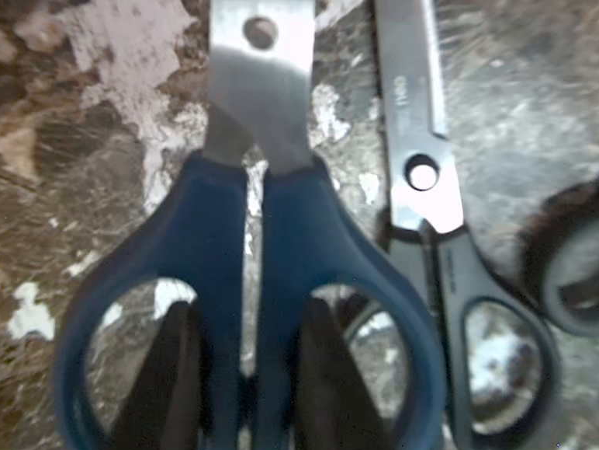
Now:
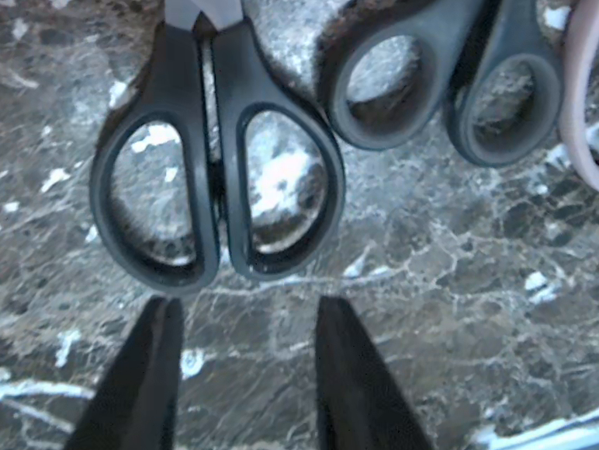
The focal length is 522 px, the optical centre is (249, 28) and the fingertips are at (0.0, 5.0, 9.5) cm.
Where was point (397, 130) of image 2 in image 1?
out of view
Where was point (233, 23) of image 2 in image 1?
[453, 228]
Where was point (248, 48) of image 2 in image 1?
[467, 248]
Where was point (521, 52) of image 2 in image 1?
out of view
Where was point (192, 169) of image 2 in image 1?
[421, 356]
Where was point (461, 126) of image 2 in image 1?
out of view
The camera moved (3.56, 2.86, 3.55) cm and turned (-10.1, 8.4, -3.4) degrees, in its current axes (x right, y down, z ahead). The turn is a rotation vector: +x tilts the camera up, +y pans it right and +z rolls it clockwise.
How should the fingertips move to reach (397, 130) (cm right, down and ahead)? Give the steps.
Match in image 1: out of view, so can't triangulate
Estimated depth ≈ 13.6 cm
Right of the camera ≈ 3.9 cm
Down from the camera ≈ 2.5 cm
From the fingertips = (right, down, depth) - fingertips = (3.9, 2.5, 13.6) - (0.0, 5.0, 9.5) = (3.9, -2.5, 4.1) cm
Between the fingers? no
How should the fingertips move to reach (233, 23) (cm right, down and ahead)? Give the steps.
Match in image 1: (453, 228)
Lens distortion: small
Corrected for the turn = (453, 228) rotated by (10.1, -8.4, 3.4) degrees = (353, 130)
Disparity in x = 353 - 233 = 120 px
Pixels from centre = 353 - 249 = 104 px
Depth = (focal length × move right - pixels from centre × move ahead) / disparity = (522 × 3.56 - 104 × 3.55) / 120 = (1858.32 - 369.2) / 120 = 1489.12 / 120 = 12.4 cm
Right of the camera = (x - centre x) × depth / focal length = (233 - 249) × 12.4 / 522 = -0.4 cm
Down from the camera = (y - centre y) × depth / focal length = (23 - 28) × 12.4 / 522 = -0.1 cm
From the fingertips = (right, down, depth) - fingertips = (-0.4, -0.1, 12.4) - (0.0, 5.0, 9.5) = (-0.4, -5.1, 2.9) cm
Between the fingers? no
